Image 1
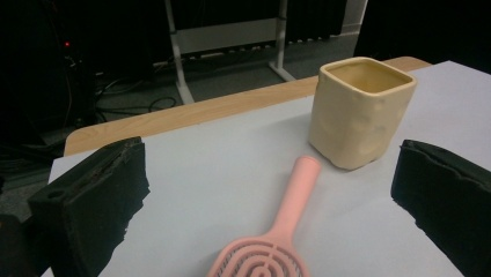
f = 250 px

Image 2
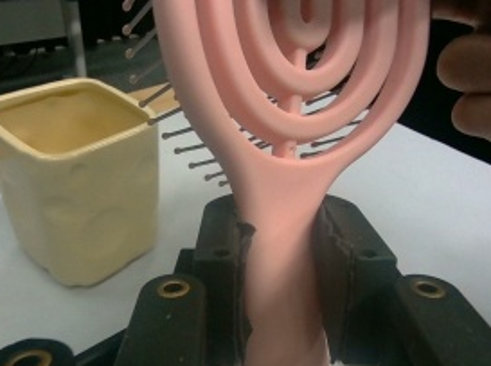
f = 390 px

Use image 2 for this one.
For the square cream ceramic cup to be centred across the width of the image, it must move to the right.
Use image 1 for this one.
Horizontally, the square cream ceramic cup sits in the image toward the right.
